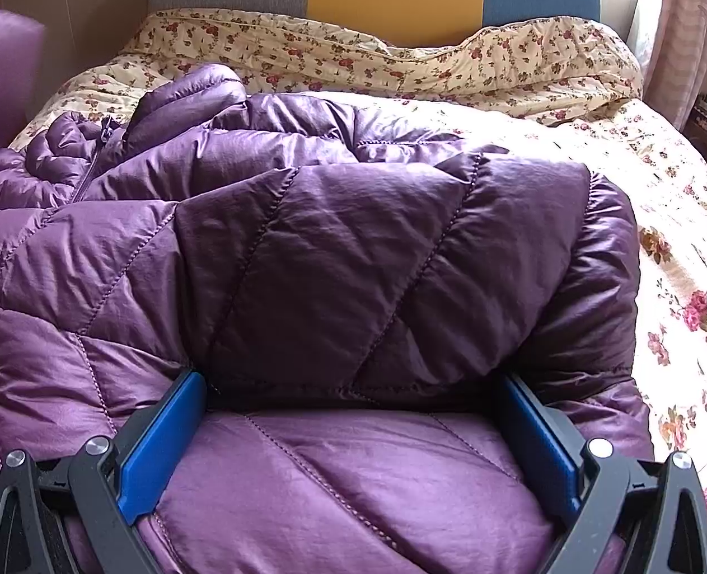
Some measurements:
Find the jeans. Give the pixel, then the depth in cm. The camera can't see the jeans from here.
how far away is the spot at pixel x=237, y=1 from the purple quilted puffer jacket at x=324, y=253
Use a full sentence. As the crow flies, the purple quilted puffer jacket at x=324, y=253 to the spot at pixel x=237, y=1 is 76.3 cm.
